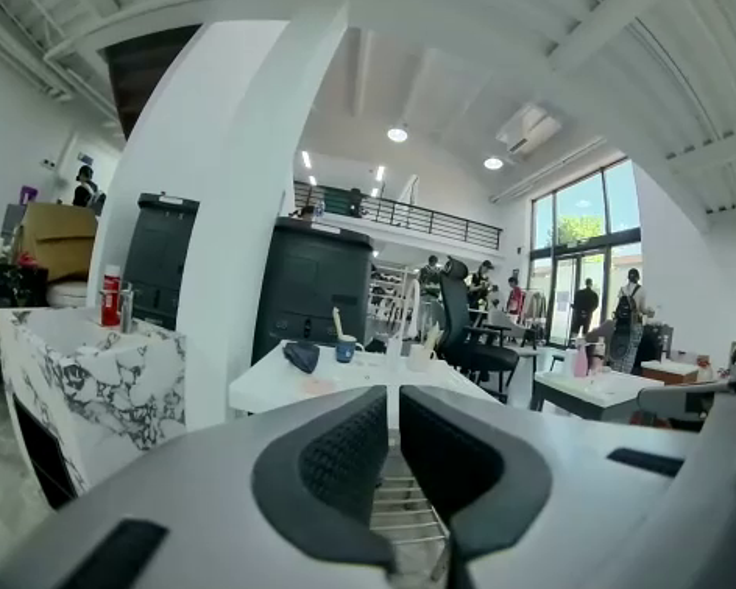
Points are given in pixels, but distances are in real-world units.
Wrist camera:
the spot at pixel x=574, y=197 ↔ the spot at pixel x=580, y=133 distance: 5.2 ft
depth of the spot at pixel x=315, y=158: 19.0 ft
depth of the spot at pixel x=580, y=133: 10.3 ft
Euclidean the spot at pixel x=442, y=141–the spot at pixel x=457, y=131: 1.9 ft
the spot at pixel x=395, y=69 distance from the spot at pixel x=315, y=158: 10.0 ft
